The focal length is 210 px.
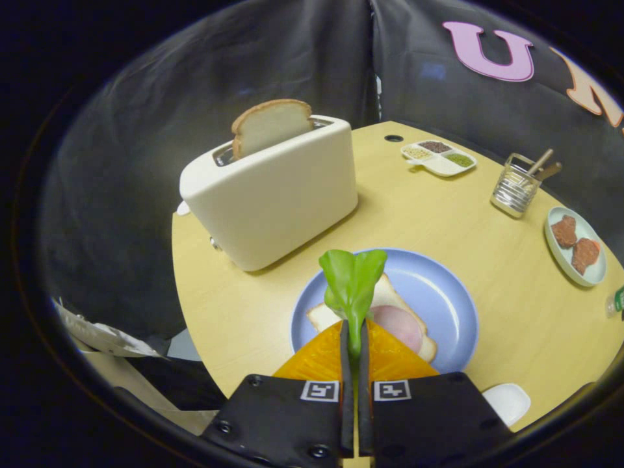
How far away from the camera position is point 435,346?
0.514ft

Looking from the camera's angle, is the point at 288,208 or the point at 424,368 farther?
the point at 288,208

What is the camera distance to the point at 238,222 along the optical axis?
0.735 ft

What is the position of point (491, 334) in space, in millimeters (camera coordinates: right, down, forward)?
(205, 141, 159)

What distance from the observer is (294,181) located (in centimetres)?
23.0

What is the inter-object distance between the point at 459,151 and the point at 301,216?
45.6 centimetres

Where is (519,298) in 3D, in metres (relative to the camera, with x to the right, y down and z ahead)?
(0.273, 0.100, 0.171)

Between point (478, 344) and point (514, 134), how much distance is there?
65.4cm

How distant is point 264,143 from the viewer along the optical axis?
20.6 cm

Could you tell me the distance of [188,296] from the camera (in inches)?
11.80

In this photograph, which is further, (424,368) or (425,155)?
(425,155)

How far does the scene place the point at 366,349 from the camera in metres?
0.10

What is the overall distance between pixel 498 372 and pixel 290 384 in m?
0.25

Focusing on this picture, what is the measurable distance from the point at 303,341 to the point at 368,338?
4.63 inches

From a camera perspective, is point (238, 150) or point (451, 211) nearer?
point (238, 150)

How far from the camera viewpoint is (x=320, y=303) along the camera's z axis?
21.6 cm

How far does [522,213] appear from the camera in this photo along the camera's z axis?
0.24 metres

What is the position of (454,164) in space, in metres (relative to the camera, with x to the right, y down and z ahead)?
(0.302, -0.184, 0.368)

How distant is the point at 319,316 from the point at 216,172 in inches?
7.68

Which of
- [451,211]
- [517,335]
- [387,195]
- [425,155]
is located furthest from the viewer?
[425,155]

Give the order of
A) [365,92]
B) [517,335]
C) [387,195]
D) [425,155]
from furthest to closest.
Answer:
1. [365,92]
2. [425,155]
3. [387,195]
4. [517,335]

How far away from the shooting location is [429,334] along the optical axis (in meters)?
0.18

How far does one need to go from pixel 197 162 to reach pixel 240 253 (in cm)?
14.8
